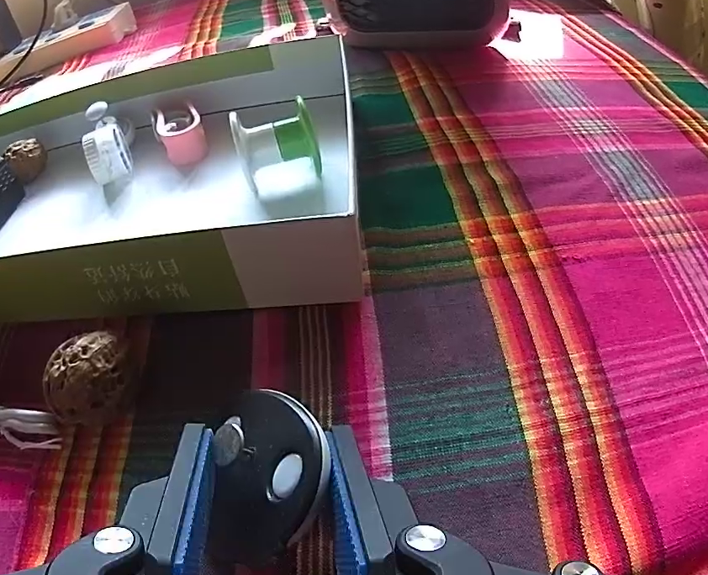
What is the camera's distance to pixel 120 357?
0.139 meters

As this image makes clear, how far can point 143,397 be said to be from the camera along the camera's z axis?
0.149 m

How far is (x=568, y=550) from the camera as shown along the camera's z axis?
0.355ft

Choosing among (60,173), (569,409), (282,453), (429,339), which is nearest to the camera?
(282,453)

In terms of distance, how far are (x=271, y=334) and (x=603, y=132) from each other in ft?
0.618

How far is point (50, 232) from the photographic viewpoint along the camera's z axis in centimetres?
21.5

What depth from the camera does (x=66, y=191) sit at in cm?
23.7

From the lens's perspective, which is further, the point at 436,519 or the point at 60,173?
the point at 60,173

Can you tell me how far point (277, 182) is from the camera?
215 millimetres

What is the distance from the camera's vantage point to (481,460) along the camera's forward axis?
0.128 meters

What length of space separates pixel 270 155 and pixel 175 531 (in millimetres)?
155

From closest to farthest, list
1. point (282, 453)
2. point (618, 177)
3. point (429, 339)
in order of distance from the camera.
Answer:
point (282, 453) → point (429, 339) → point (618, 177)

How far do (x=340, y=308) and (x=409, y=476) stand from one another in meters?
0.061

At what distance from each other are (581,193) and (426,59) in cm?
14.7

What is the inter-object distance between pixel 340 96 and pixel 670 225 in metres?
0.173

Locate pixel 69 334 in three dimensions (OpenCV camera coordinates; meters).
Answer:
(-0.104, 0.017, 0.170)

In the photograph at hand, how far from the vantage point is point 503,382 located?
14.3 centimetres

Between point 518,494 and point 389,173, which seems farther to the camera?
point 389,173

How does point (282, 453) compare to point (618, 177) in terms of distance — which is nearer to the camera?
point (282, 453)

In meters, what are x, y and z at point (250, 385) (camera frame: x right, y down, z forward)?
(-0.031, 0.029, 0.150)

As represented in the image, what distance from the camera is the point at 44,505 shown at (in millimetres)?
124

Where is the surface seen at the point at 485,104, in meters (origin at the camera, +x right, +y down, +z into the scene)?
(0.071, -0.094, 0.251)

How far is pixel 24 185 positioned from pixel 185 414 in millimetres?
197
